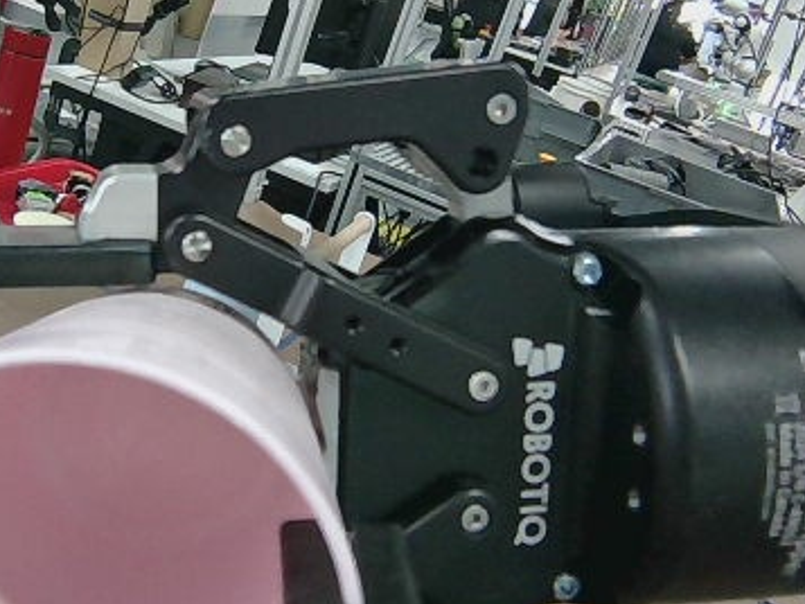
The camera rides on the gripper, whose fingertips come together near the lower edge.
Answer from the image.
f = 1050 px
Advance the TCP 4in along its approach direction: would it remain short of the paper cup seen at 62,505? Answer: No
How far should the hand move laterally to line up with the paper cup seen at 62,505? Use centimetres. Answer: Left by 5.4cm
